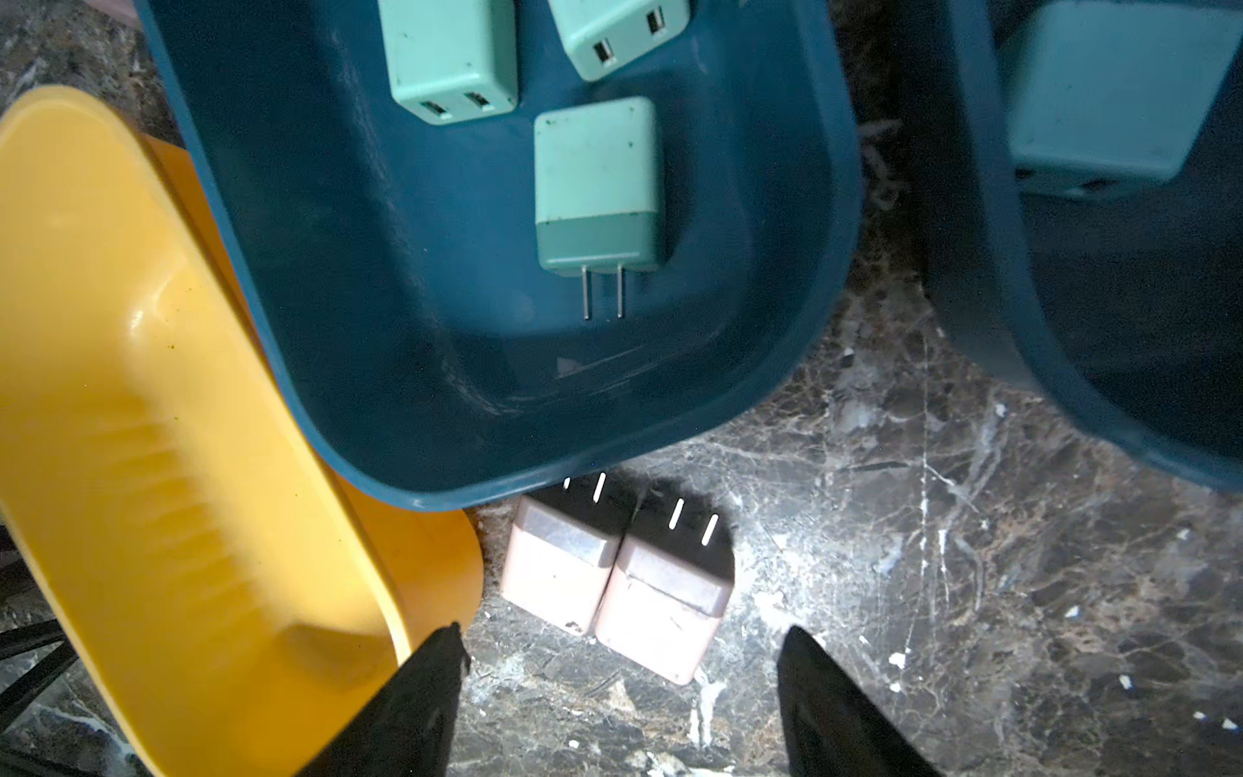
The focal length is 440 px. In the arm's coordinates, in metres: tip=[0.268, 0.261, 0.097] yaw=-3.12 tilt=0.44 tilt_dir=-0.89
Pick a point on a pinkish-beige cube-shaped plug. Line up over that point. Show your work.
Pinkish-beige cube-shaped plug: at (571, 519)
Spot straight below the gripper: (675, 502)
Offset right in the picture ≈ -0.035 m
Offset up in the picture ≈ 0.000 m
Picture right, in the arm's axes = (cos(yaw), sin(yaw)) = (cos(-3.12), sin(-3.12)) = (-1.000, -0.022)
Picture up, in the arm's axes = (-sin(yaw), cos(yaw)) = (0.022, -1.000)
Move = offset right · picture right + offset up · picture up = -0.035 · (-1.000, -0.022) + 0.000 · (0.022, -1.000) = (0.035, 0.001) m
New position = tip + move = (0.268, 0.261) + (0.035, 0.001) = (0.303, 0.262) m
Length of the move = √(0.035² + 0.001²) = 0.035 m
Already lined up (within 0.02 m)? 0.035 ≥ 0.02, so no
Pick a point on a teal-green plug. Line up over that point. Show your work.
Teal-green plug: at (597, 144)
Spot straight below the gripper: (675, 502)
Offset right in the picture ≈ -0.022 m
Offset up in the picture ≈ 0.118 m
Picture right, in the arm's axes = (cos(yaw), sin(yaw)) = (cos(-3.12), sin(-3.12)) = (-1.000, -0.022)
Picture up, in the arm's axes = (-sin(yaw), cos(yaw)) = (0.022, -1.000)
Move = offset right · picture right + offset up · picture up = -0.022 · (-1.000, -0.022) + 0.118 · (0.022, -1.000) = (0.025, -0.118) m
New position = tip + move = (0.268, 0.261) + (0.025, -0.118) = (0.293, 0.143) m
Length of the move = √(0.025² + (-0.118)²) = 0.121 m
Already lined up (within 0.02 m)? 0.121 ≥ 0.02, so no
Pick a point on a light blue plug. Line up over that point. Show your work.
Light blue plug: at (450, 44)
Spot straight below the gripper: (675, 502)
Offset right in the picture ≈ -0.074 m
Offset up in the picture ≈ 0.152 m
Picture right, in the arm's axes = (cos(yaw), sin(yaw)) = (cos(-3.12), sin(-3.12)) = (-1.000, -0.022)
Picture up, in the arm's axes = (-sin(yaw), cos(yaw)) = (0.022, -1.000)
Move = offset right · picture right + offset up · picture up = -0.074 · (-1.000, -0.022) + 0.152 · (0.022, -1.000) = (0.077, -0.150) m
New position = tip + move = (0.268, 0.261) + (0.077, -0.150) = (0.345, 0.111) m
Length of the move = √(0.077² + (-0.150)²) = 0.169 m
Already lined up (within 0.02 m)? 0.169 ≥ 0.02, so no
